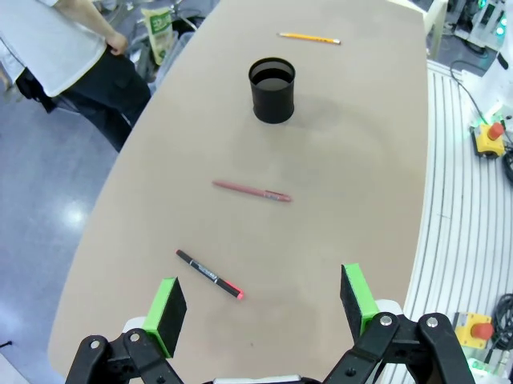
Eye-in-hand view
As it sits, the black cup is 4 in tall.
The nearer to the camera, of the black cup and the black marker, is the black marker.
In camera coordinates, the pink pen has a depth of 20 in.
